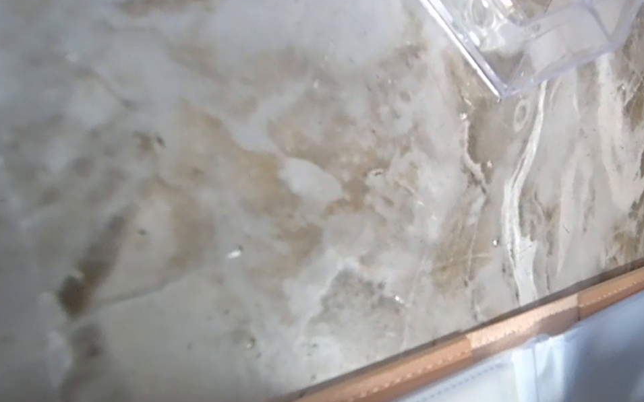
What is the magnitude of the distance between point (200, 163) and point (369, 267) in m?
0.039

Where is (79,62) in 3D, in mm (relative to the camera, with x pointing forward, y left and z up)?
(81, 35, 19)

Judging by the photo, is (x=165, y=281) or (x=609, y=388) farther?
(x=609, y=388)

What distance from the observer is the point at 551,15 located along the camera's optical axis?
0.125m

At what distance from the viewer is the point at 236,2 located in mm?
91

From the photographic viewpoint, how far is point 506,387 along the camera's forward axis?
4.35 inches

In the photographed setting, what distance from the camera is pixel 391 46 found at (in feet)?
0.339

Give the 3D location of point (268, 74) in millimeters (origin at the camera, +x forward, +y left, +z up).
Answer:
(92, 9, 22)

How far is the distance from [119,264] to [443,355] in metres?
0.070

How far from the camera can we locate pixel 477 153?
0.113 meters

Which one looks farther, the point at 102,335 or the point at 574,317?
the point at 574,317

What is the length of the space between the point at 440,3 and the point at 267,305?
0.076 m

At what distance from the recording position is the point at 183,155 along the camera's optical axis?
8.6cm

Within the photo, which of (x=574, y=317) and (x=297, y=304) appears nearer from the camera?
(x=297, y=304)

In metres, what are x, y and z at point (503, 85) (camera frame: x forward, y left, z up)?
(0.116, -0.049, 0.029)

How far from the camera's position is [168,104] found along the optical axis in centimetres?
8.6

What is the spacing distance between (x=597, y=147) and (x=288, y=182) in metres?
0.105

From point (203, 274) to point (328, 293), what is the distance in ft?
0.080

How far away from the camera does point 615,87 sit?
138 millimetres

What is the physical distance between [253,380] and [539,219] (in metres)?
0.086

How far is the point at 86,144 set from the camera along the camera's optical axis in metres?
0.081
